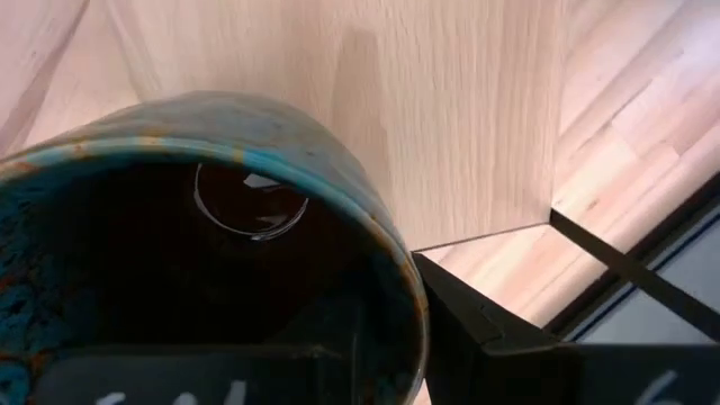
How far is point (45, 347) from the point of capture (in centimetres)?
8.9

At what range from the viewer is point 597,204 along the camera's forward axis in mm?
263

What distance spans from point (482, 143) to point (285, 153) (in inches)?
5.79

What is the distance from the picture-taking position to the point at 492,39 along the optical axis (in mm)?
170

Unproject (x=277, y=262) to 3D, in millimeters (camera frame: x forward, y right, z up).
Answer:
(169, -37, -27)

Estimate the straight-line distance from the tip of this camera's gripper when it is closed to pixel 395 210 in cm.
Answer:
9.0

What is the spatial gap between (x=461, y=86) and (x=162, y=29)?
132 millimetres

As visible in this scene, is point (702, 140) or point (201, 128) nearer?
point (201, 128)

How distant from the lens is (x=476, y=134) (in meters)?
0.188

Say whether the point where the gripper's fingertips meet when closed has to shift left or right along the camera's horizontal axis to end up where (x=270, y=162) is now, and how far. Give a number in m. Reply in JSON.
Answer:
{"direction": "left", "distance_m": 0.025}

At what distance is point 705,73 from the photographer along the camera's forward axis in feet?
0.780

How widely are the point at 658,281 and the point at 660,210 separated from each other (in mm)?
165

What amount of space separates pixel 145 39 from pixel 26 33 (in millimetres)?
64

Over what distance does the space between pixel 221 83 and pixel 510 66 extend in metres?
0.136

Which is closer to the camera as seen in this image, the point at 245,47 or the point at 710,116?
the point at 245,47

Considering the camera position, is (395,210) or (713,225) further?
(713,225)

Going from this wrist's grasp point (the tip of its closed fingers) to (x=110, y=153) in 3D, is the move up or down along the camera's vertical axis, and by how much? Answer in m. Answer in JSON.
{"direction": "up", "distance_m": 0.027}

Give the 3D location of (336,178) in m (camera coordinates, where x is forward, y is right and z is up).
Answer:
(0.073, -0.004, 0.005)

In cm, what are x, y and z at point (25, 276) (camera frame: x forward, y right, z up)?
(8.6, -8.0, -1.7)

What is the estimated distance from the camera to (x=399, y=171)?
0.187 meters

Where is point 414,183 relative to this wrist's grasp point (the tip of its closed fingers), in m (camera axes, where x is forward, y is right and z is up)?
(0.084, 0.020, 0.030)

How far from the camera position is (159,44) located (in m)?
0.142

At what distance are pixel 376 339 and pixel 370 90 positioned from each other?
0.115m

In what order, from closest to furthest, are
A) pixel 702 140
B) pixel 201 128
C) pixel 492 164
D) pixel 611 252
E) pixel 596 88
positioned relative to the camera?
1. pixel 201 128
2. pixel 611 252
3. pixel 492 164
4. pixel 596 88
5. pixel 702 140

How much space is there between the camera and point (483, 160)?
0.643 ft

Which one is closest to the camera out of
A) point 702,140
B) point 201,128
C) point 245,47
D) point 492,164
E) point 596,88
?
point 201,128

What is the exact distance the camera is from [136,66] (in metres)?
0.143
